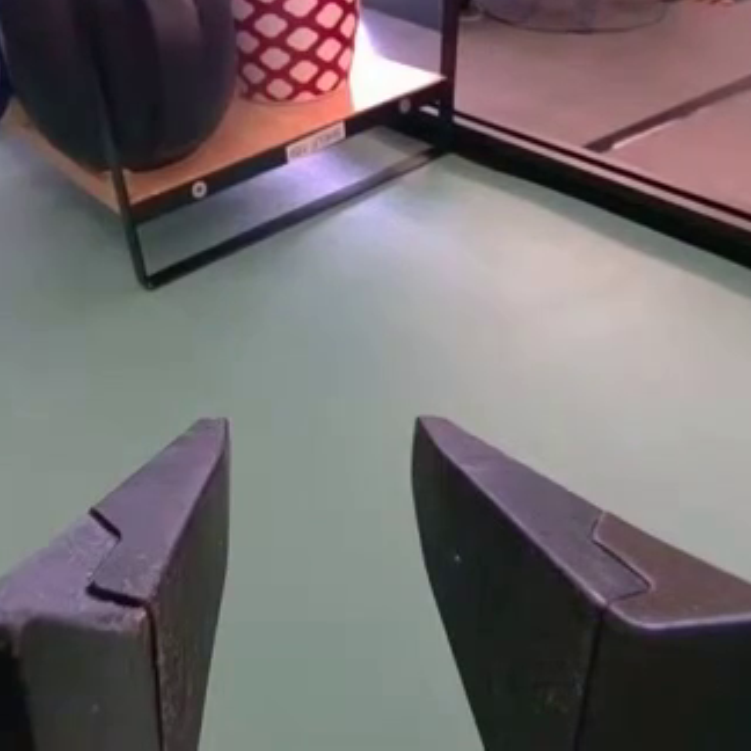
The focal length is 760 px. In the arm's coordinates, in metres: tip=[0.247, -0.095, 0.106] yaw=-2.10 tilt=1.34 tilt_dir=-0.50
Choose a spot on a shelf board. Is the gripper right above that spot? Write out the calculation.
Shelf board: pixel (225, 149)
Where the gripper would land: below the picture
Offset right in the picture ~ -0.038 m
Offset up in the picture ~ 0.257 m
Picture right, in the arm's axes = (cos(yaw), sin(yaw)) = (cos(-2.10), sin(-2.10)) = (-0.505, -0.863)
Picture up, in the arm's axes = (-sin(yaw), cos(yaw)) = (0.863, -0.505)
Move = offset right * picture right + offset up * picture up = -0.038 * (-0.505, -0.863) + 0.257 * (0.863, -0.505) = (0.241, -0.097) m
Goal = tip + move = (0.247, -0.095) + (0.241, -0.097) = (0.488, -0.192) m
Distance to move = sqrt(0.241**2 + (-0.097)**2) = 0.260 m
Lined up (within 0.02 m)? 0.260 >= 0.02, so no
